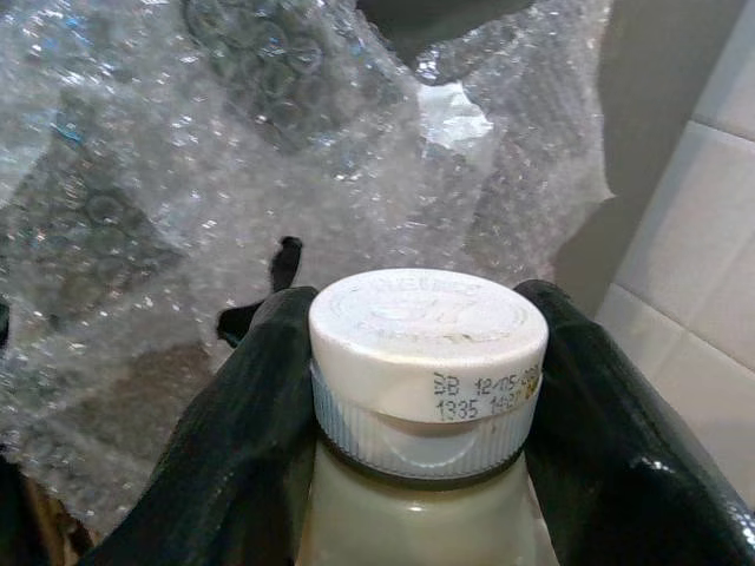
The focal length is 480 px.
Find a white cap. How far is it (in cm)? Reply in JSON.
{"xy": [428, 366], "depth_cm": 5.9}
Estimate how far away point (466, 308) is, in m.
0.077
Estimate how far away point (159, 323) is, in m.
0.178
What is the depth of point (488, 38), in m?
0.223
